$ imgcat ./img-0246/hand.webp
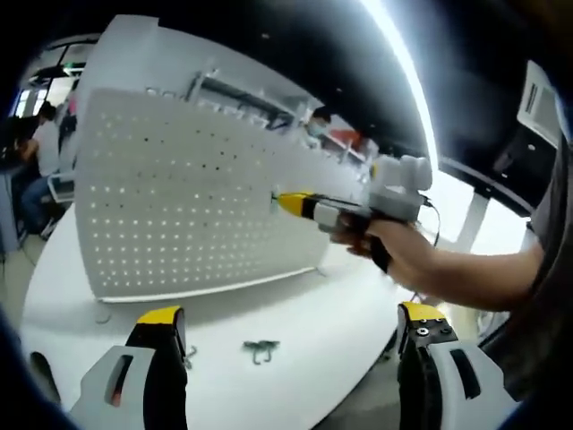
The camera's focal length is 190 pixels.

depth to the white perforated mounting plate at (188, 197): 28.2 centimetres
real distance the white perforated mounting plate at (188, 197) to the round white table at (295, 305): 36.8 centimetres
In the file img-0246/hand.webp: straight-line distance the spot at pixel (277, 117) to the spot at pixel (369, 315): 324.9 centimetres
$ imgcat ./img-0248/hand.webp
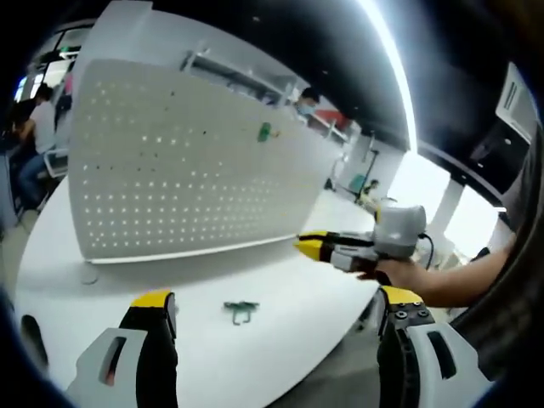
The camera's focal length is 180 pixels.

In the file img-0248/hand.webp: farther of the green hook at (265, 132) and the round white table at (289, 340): the green hook
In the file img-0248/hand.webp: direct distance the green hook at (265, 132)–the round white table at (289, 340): 42.9 centimetres
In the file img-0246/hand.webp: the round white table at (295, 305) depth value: 46.4 centimetres
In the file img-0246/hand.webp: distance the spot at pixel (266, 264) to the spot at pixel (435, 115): 387.6 centimetres
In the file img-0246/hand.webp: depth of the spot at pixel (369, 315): 49.6 centimetres
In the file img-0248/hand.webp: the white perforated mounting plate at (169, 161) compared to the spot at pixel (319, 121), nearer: the white perforated mounting plate at (169, 161)
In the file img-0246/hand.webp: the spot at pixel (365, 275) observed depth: 76.6 centimetres
